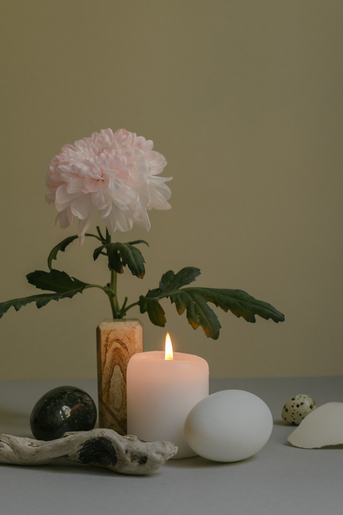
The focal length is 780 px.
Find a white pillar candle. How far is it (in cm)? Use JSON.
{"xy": [164, 395], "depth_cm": 63.2}
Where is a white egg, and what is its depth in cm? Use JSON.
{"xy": [228, 426], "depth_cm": 59.5}
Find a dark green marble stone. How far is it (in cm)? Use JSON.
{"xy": [62, 413], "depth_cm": 64.7}
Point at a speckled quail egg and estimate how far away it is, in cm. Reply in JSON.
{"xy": [298, 409], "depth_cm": 72.9}
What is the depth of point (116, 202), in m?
0.65
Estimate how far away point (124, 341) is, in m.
0.68
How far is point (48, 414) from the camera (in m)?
0.64
